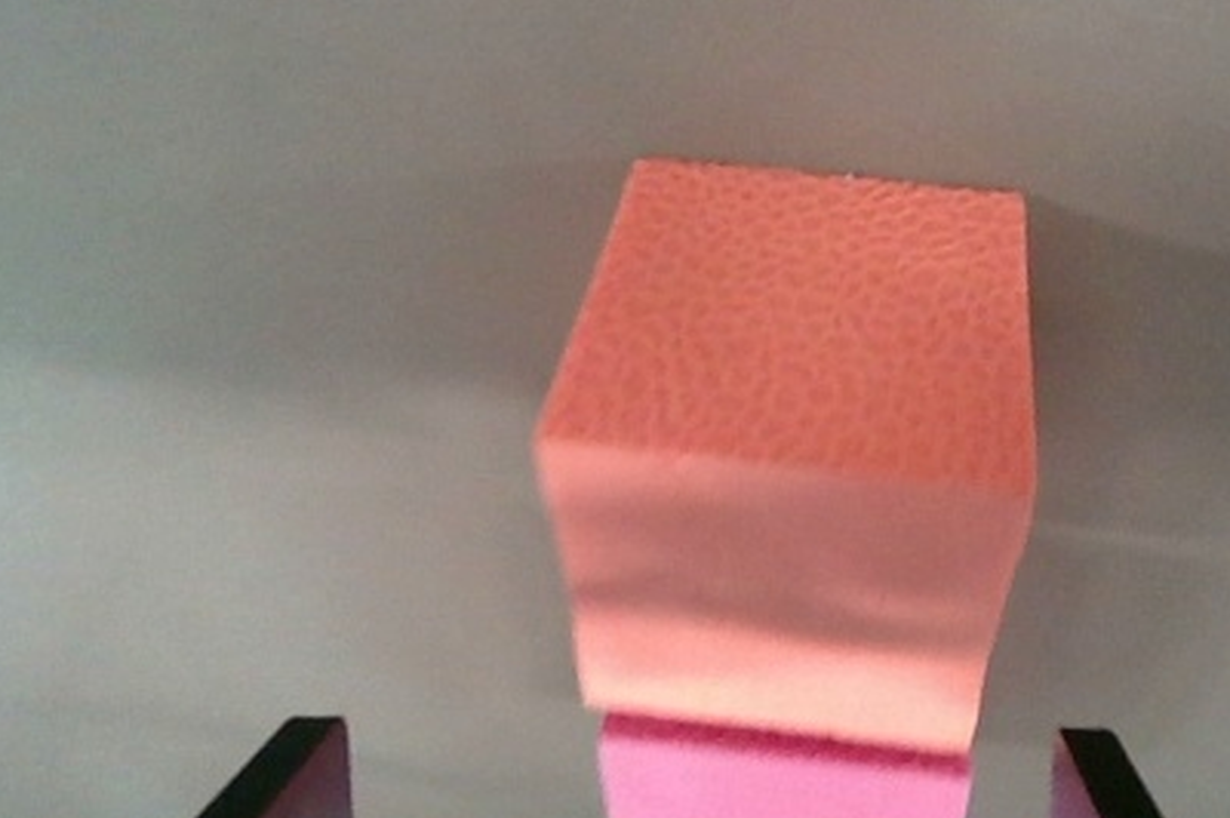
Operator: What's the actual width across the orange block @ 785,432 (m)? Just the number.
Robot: 0.059
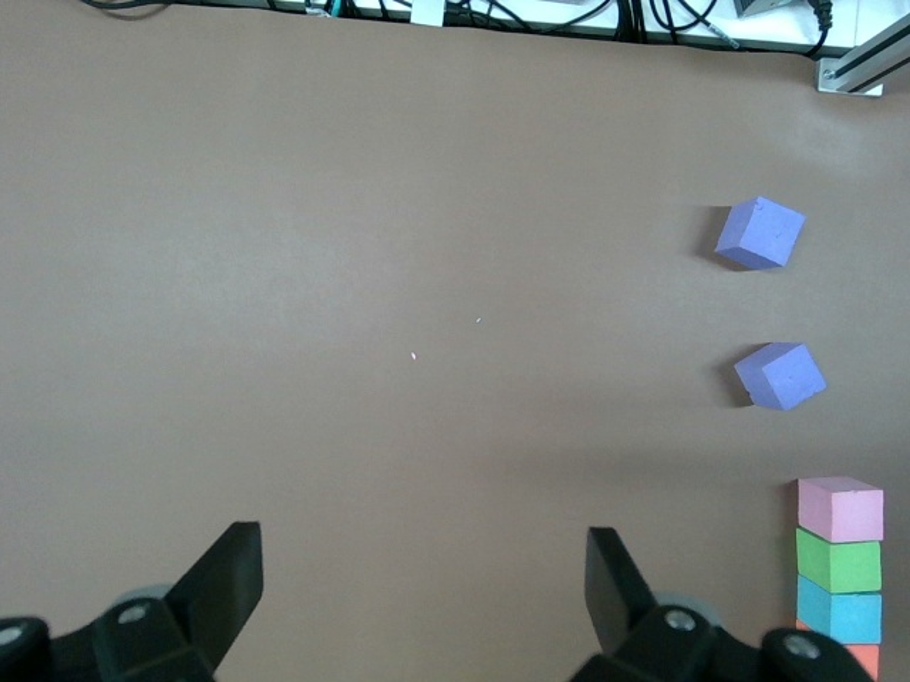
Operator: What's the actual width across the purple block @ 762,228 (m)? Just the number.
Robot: 0.077
